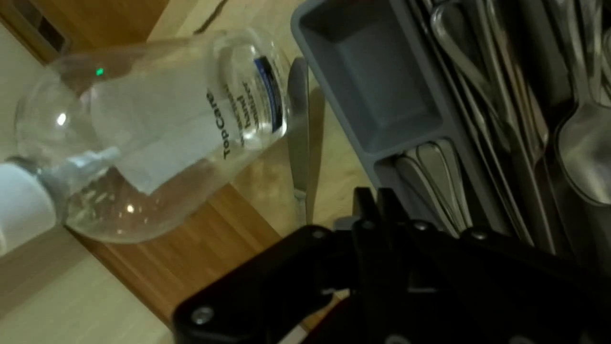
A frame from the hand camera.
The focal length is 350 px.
The bottle is how far from the camera? (Unit: centimeters) Answer in a sentence.
The picture puts the bottle at a depth of 17.2 cm.

Could you tell me the width of the bottle? (Unit: centimeters) Tell me briefly.
Width-wise, the bottle comes in at 10.1 cm.

Depth to the cutlery tray, please. (Unit: centimeters) Answer in a sentence.
The camera is separated from the cutlery tray by 27.2 cm.

